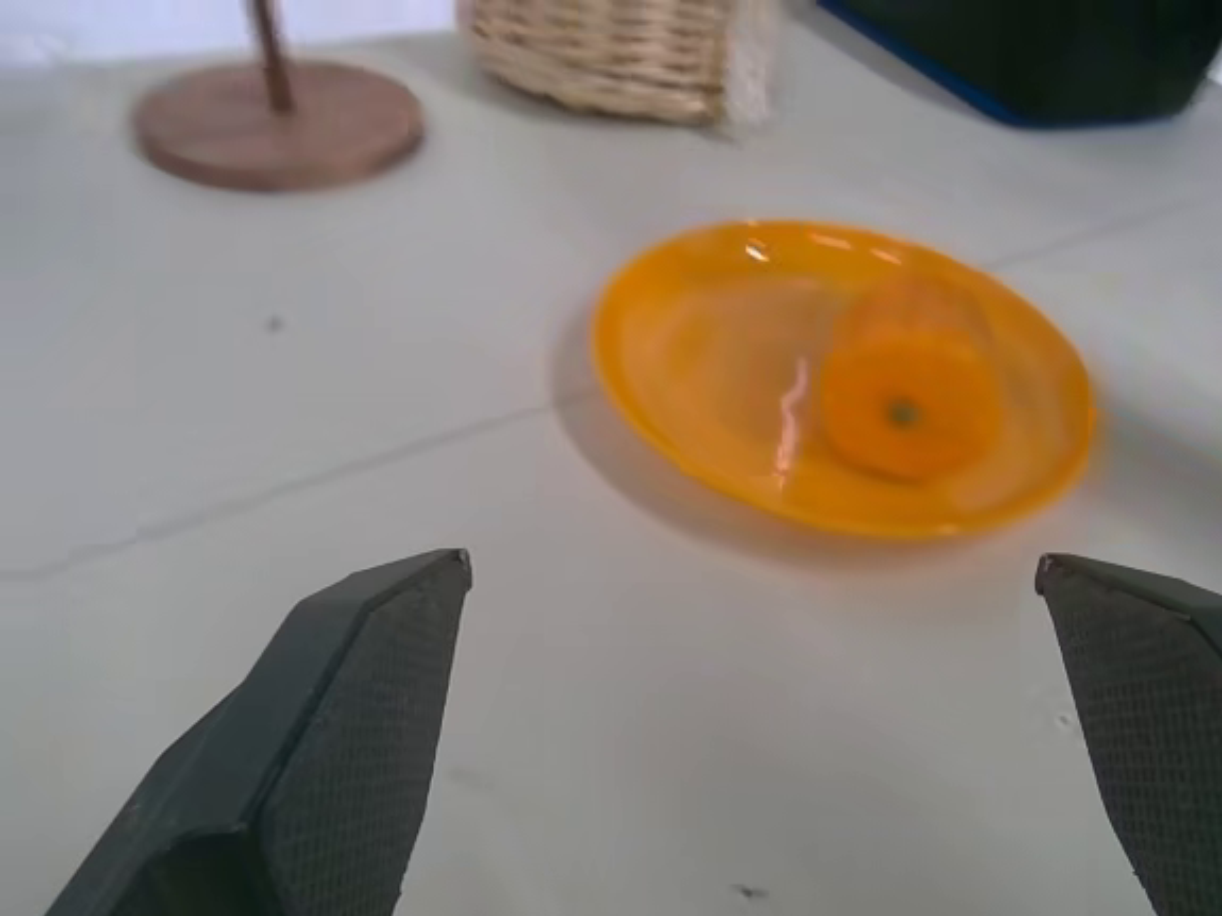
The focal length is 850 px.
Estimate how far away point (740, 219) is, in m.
0.428
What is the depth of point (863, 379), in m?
0.276
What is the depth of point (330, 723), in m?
0.066
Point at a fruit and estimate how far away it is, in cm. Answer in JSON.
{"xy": [908, 404], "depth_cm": 27.6}
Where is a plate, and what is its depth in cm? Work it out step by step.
Location: (702, 426)
Edges: (588, 333), (1092, 427)
Span in the image = sqrt((1092 - 588)^2 + (427 - 333)^2) = 513 px
Real span ≈ 18.7 cm
Distance from the camera = focal length * real span / span in the image = 850 * 18.7 / 513 = 31.0 cm
